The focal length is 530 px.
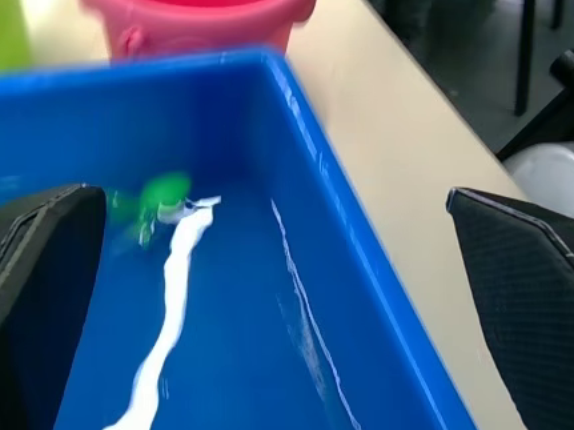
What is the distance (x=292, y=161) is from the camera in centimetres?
19.1

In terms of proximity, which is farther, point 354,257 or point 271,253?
point 271,253

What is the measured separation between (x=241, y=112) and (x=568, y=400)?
0.165 meters

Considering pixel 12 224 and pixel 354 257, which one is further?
pixel 354 257

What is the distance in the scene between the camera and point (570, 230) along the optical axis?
0.075 m

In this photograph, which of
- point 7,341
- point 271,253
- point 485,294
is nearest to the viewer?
point 7,341

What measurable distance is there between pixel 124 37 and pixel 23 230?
0.165m

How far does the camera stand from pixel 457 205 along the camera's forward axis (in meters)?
0.098

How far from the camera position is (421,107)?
315 millimetres

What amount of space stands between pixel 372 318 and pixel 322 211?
0.039 meters

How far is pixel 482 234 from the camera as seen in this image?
89mm

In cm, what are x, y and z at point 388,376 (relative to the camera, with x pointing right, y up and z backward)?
(2.7, -4.3, -14.4)

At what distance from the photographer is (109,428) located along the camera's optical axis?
0.168 meters

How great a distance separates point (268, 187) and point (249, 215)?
0.014 m

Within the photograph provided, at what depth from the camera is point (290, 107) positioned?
18.7cm

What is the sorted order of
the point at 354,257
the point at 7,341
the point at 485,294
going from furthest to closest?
the point at 354,257
the point at 485,294
the point at 7,341

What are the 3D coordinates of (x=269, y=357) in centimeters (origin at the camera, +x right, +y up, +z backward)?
(-0.6, -5.0, -18.7)

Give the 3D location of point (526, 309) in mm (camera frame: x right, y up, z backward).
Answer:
(35, -14, -78)

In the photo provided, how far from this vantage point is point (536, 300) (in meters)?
0.075

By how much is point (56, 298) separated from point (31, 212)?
0.012 metres

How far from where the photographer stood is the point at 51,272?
0.224 feet

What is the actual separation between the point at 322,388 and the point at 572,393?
0.396ft
